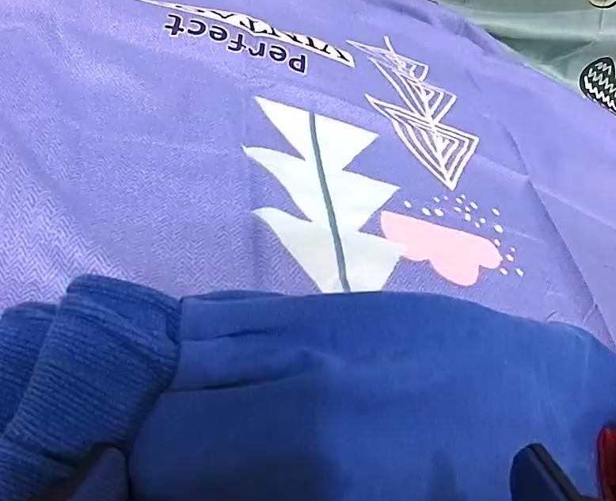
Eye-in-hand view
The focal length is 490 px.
How much distance separates the camera from the purple bedsheet seen at (x=1, y=140)?
A) 19.8cm
B) 52.5cm
C) 32.3cm
D) 12.2cm
A)
Is the spot at pixel (x=181, y=168) at a shallower depth than the spot at pixel (x=271, y=353)?
A) Yes
B) No
B)
how far between the spot at pixel (x=574, y=180) and the purple bedsheet seen at (x=1, y=140)
A) 81.2cm
B) 48.6cm
B)
How far back from the lens is the spot at pixel (x=310, y=237)?
A) 7.1cm
B) 16.0cm
C) 23.9cm
D) 10.7cm
C)
Tell me how far into the scene the spot at pixel (x=574, y=180) sits, measured from the camera.
A) 26.9cm
B) 44.6cm
B)
Looking at this photo, is the spot at pixel (x=309, y=277) or the spot at pixel (x=96, y=250) farther from where the picture was taken?
A) the spot at pixel (x=309, y=277)
B) the spot at pixel (x=96, y=250)
A)
Under 40cm from the camera, the spot at pixel (x=241, y=286)?
A) Yes
B) No
A)
Could you work out the distance between the spot at pixel (x=241, y=286) and the spot at pixel (x=310, y=237)?
A) 5.4cm
B) 12.2cm
C) 8.1cm
A)
